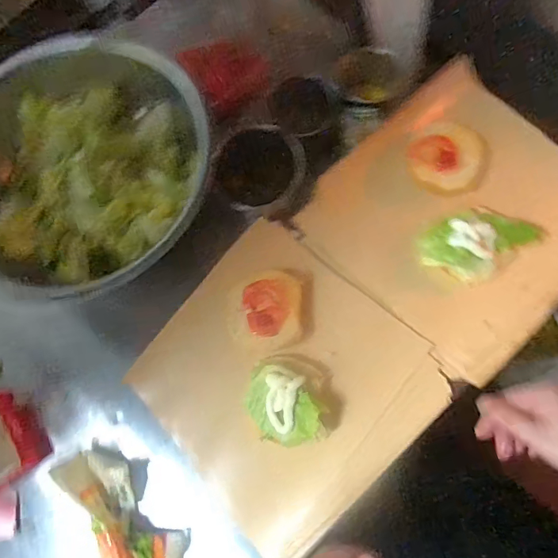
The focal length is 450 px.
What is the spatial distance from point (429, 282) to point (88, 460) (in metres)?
0.503

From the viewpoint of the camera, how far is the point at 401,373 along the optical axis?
58.8cm

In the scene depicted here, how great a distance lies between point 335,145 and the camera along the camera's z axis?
646 millimetres

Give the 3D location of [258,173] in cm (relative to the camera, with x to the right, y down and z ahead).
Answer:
(-2.8, -14.6, 62.6)

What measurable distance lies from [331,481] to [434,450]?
0.129 metres

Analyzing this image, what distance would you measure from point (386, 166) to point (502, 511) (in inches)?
17.61

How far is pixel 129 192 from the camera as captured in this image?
647 millimetres

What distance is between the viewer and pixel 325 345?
0.600m

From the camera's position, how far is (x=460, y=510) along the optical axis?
0.492m

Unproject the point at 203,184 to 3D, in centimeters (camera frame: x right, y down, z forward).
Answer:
(-10.0, -12.5, 59.5)

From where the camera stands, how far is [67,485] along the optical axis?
547 mm

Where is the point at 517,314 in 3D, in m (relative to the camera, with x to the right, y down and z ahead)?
(0.308, 0.046, 0.581)

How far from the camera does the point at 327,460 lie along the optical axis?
557 millimetres

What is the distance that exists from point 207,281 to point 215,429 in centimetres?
19.8

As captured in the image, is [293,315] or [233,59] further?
[233,59]

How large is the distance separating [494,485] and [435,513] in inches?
2.80

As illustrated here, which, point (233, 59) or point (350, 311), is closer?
point (350, 311)

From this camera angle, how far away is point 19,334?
906mm

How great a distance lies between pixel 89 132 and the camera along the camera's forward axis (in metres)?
0.672

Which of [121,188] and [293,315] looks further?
[121,188]

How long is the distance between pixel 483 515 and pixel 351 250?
355 millimetres
